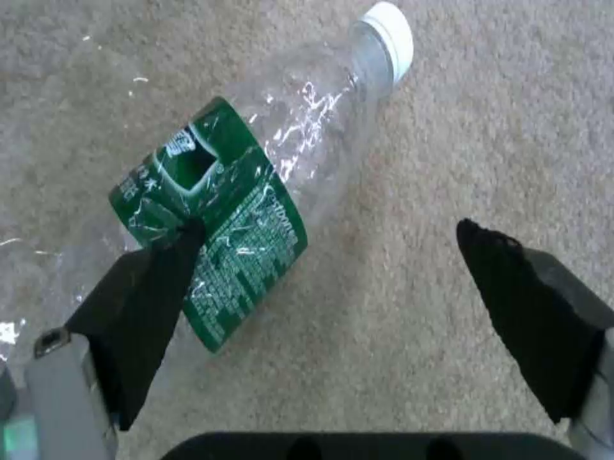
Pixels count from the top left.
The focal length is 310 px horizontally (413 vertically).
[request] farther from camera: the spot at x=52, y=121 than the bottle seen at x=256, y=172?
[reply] yep
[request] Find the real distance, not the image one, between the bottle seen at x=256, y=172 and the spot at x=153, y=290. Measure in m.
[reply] 0.05 m
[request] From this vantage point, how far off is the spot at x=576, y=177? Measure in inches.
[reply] 8 in
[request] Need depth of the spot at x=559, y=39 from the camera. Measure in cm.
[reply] 22 cm
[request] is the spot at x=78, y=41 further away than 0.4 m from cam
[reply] nope
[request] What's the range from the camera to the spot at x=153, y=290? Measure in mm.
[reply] 88 mm
